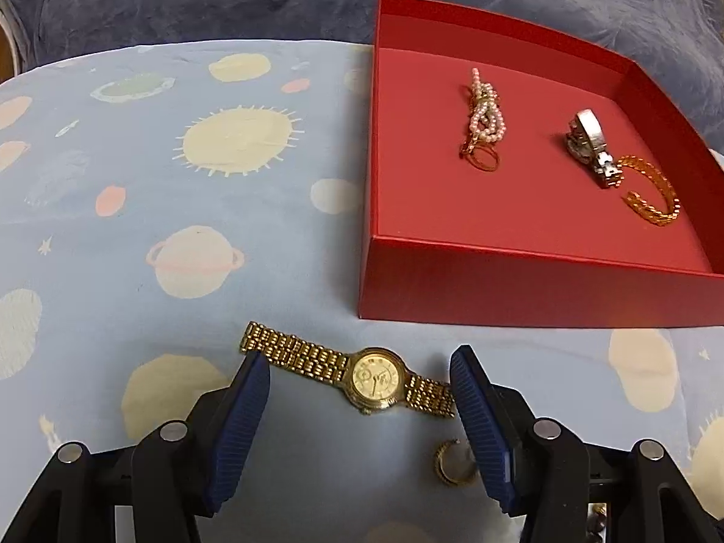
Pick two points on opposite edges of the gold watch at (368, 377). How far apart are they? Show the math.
True span ≈ 6.8 cm
Opposite edges: (272, 329), (446, 417)
Apparent span = √((446 - 272)² + (417 - 329)²) = 195 px
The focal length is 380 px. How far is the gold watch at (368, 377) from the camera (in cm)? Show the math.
Distance from the camera = focal length × true span / apparent span = 380 × 6.8 / 195 = 13.3 cm
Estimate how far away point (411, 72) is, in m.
0.248
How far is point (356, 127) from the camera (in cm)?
20.5
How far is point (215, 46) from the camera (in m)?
0.263
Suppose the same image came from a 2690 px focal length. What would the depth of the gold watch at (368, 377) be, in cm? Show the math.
Distance from the camera = focal length × true span / apparent span = 2690 × 6.8 / 195 = 93.8 cm
